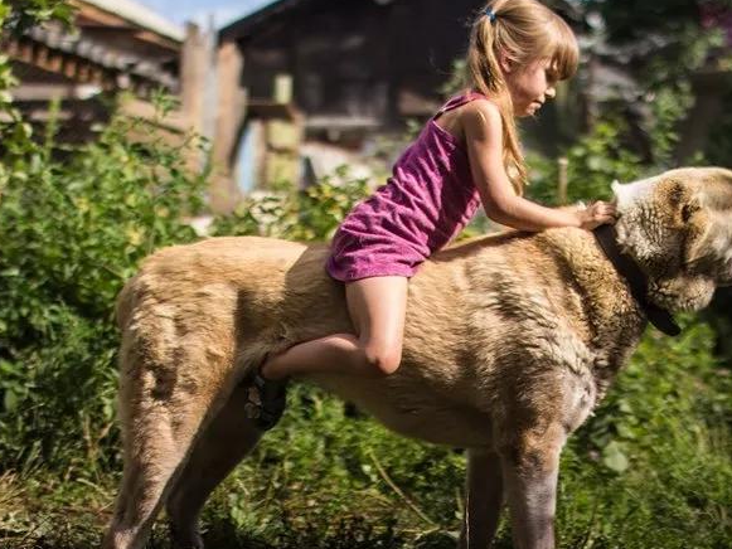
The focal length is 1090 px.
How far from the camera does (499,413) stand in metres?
3.83

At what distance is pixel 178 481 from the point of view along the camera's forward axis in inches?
168

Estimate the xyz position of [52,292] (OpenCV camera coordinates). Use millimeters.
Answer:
(-1608, 94, 5562)

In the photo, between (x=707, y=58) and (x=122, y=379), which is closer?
(x=122, y=379)

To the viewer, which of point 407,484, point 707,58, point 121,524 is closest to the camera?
point 121,524

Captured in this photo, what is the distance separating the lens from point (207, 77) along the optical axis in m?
10.5

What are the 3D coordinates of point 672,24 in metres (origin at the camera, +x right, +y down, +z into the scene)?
(4.71, -3.85, 16.67)

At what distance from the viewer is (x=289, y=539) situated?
432cm

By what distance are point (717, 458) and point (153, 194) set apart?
3.29m

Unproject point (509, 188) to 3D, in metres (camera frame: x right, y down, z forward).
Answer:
(0.51, -0.31, 3.85)

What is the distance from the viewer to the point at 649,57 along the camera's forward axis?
18019 mm

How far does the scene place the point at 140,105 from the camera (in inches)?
357

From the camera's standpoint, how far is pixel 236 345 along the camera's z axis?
388 centimetres

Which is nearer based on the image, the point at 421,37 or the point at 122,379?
the point at 122,379

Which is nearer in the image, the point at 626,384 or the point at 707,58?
the point at 626,384

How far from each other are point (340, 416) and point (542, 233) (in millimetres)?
1919

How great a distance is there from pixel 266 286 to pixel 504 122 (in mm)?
1040

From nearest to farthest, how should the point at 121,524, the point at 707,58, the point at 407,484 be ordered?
the point at 121,524
the point at 407,484
the point at 707,58

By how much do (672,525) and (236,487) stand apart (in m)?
1.93

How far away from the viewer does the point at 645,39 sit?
58.4 feet

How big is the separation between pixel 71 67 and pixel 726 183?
25.0ft

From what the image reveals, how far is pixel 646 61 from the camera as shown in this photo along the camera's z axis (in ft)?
60.7

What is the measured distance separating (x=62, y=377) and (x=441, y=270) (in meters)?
2.22
